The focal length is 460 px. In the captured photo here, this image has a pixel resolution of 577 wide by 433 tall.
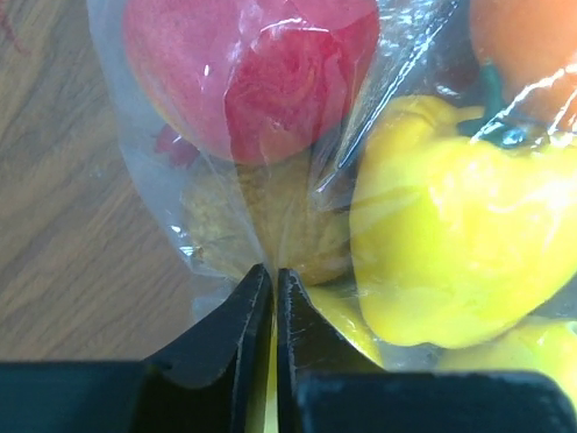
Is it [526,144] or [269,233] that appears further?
[269,233]

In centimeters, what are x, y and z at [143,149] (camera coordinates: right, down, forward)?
(-6.1, -2.8, 19.1)

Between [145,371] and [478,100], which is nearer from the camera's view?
[145,371]

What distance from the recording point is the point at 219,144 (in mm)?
133

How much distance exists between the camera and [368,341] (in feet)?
0.51

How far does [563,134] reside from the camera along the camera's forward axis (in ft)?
0.40

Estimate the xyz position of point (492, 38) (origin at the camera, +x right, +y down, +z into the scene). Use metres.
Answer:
(0.058, -0.050, 0.125)

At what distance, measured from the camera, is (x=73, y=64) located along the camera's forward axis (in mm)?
184

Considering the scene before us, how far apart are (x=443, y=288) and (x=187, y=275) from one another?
122mm

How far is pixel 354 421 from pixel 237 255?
0.406 ft

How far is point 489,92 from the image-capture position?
0.420 feet

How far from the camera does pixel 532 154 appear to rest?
12.0 cm

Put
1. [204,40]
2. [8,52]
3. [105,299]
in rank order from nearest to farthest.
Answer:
[204,40] → [8,52] → [105,299]

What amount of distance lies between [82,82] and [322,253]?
122 millimetres

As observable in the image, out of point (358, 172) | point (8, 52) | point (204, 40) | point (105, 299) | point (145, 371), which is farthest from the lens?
point (105, 299)

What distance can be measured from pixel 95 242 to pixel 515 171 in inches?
6.90

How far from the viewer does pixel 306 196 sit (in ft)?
0.50

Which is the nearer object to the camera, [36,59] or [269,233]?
[269,233]

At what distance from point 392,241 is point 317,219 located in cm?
3.0

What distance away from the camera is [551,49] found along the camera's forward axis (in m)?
0.12

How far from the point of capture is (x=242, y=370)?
74mm

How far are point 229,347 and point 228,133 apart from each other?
0.07m

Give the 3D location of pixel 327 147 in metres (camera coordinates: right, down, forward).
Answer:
(0.013, -0.023, 0.148)
